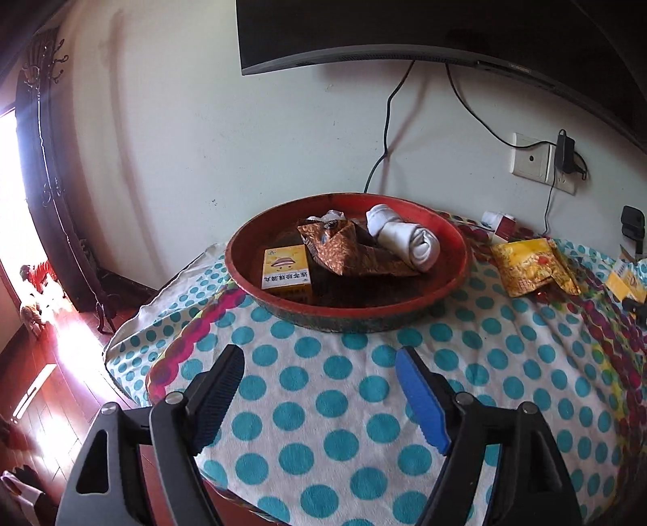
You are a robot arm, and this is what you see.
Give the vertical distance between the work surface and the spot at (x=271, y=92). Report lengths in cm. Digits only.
26.2
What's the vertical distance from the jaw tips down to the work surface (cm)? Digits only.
7.6
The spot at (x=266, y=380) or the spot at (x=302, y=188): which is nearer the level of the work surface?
spot at (x=266, y=380)
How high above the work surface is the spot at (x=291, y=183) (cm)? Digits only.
3.6
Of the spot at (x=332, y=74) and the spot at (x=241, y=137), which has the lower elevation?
spot at (x=241, y=137)
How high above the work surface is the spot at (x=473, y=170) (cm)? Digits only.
10.1
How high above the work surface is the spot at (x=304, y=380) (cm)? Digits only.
0.0
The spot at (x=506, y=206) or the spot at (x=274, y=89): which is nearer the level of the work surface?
spot at (x=506, y=206)
